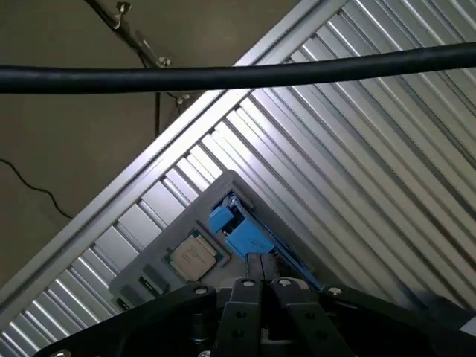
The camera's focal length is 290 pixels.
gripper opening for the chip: 0.048 m
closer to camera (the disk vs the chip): the disk
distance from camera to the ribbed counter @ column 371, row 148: 0.343 m
